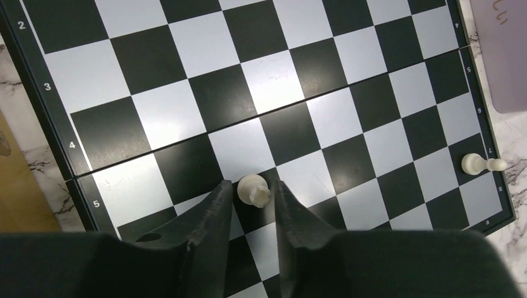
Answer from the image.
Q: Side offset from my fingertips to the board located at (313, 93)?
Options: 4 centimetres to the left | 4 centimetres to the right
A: 4 centimetres to the right
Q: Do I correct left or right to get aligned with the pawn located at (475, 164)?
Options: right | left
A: right
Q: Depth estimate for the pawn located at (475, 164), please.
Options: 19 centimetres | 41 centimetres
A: 19 centimetres
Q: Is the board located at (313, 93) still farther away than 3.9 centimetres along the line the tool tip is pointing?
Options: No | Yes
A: Yes
